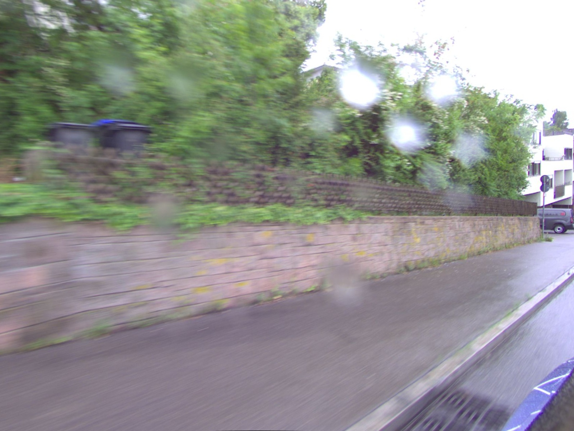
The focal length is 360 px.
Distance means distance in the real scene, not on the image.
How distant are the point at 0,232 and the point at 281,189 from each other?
3.67m

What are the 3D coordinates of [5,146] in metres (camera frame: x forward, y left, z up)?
(5.88, 4.93, 1.17)

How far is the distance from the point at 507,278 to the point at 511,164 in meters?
9.92

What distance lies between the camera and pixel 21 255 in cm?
299

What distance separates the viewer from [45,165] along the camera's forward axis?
3194 mm

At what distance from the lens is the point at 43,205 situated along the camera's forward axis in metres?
3.10

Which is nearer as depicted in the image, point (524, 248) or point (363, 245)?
point (363, 245)

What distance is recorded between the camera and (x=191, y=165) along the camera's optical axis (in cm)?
424

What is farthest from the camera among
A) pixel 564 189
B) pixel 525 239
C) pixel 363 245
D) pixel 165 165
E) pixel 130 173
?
pixel 564 189

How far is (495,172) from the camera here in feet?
51.7

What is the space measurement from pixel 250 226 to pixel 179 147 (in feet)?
4.51

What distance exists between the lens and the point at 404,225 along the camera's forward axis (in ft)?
26.2

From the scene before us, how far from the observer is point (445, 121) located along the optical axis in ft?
34.9

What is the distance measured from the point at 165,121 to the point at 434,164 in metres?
7.94

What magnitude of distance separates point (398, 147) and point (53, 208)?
27.3 ft

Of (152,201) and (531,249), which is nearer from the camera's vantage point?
(152,201)

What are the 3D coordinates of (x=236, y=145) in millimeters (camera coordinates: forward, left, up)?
(4942, 716, 942)

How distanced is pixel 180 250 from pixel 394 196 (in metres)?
5.22

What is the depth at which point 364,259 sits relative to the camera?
22.3ft

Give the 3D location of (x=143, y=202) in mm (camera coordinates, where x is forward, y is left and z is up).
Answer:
(3995, 1661, 148)

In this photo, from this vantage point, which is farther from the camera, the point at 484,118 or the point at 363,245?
the point at 484,118

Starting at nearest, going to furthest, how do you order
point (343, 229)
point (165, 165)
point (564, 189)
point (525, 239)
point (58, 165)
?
point (58, 165), point (165, 165), point (343, 229), point (525, 239), point (564, 189)

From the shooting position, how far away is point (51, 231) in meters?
3.16
